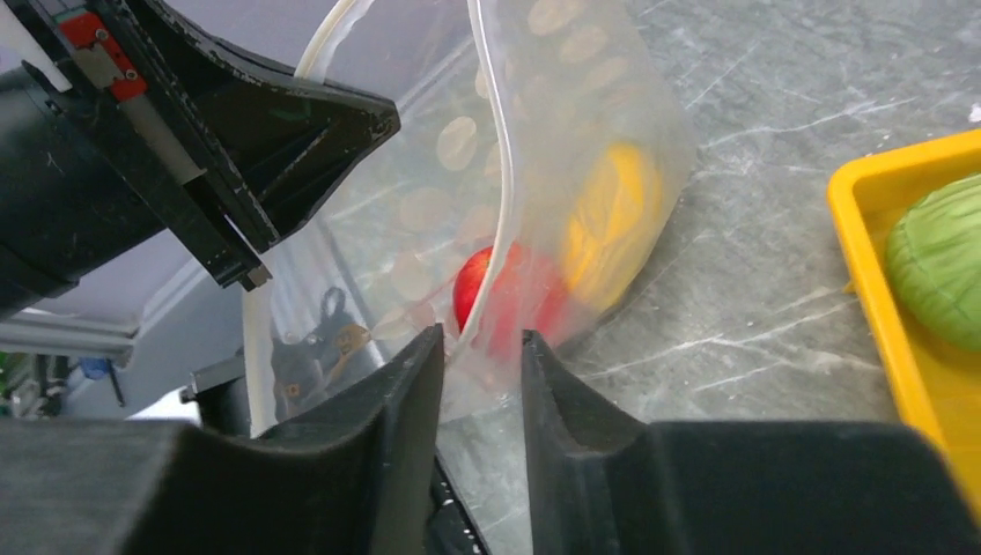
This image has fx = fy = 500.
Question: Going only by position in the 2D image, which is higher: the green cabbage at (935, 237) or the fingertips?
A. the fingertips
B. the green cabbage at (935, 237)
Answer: B

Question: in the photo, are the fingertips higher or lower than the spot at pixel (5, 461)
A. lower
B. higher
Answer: B

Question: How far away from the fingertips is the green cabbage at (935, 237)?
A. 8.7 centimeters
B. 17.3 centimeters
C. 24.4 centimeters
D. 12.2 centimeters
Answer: C

